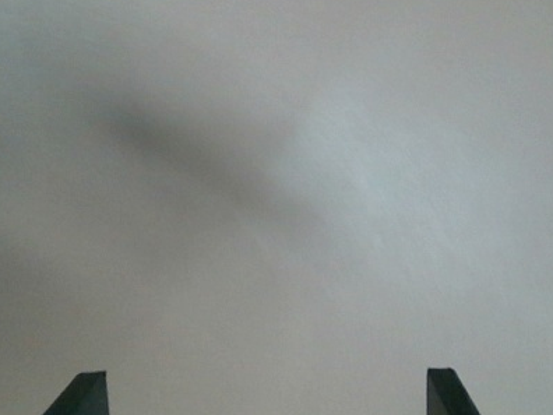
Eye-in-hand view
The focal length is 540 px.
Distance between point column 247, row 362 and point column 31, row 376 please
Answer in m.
approx. 0.170 m
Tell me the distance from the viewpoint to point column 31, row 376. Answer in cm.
approx. 43.7 cm
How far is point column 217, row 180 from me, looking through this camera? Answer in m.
approx. 0.412 m
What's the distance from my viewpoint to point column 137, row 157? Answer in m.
approx. 0.412 m
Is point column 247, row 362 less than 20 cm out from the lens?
no
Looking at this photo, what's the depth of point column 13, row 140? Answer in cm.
approx. 41.4 cm
